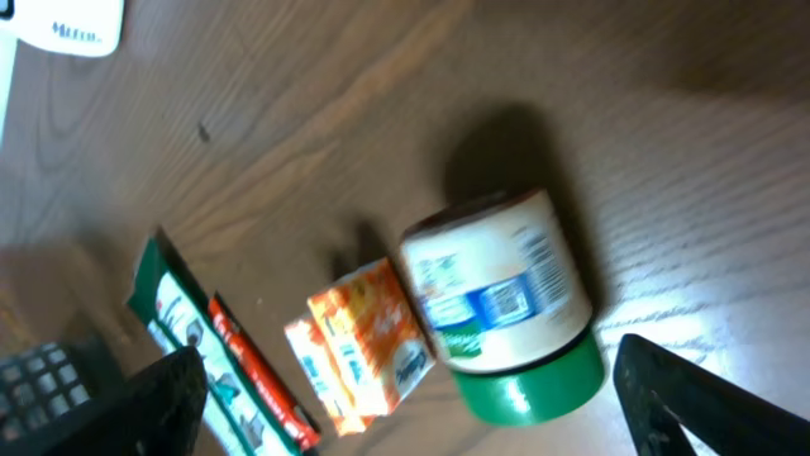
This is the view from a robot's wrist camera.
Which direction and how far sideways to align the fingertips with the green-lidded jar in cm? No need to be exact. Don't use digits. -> four centimetres to the right
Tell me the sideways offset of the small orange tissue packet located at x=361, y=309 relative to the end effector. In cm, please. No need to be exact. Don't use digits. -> two centimetres to the left
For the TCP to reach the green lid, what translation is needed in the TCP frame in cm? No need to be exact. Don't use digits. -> five centimetres to the right, six centimetres down, five centimetres forward
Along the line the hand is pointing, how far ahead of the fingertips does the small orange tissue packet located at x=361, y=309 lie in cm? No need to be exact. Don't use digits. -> eleven centimetres
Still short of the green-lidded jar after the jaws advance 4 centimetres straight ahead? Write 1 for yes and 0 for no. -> 1
